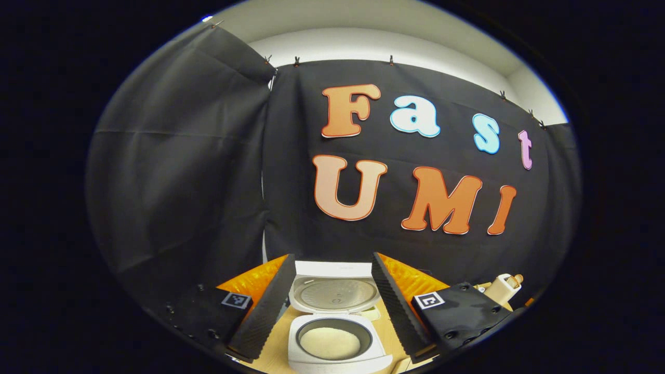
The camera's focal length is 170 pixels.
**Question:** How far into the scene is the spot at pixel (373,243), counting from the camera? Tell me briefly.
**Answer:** That's 71.8 centimeters.

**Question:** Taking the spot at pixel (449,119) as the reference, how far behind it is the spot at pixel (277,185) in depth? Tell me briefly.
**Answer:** 26.5 centimeters, approximately.

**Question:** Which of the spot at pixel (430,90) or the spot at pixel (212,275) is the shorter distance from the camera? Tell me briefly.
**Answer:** The spot at pixel (212,275) is closest.

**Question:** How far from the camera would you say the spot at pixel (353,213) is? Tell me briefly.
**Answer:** Approximately 73.3 centimeters.

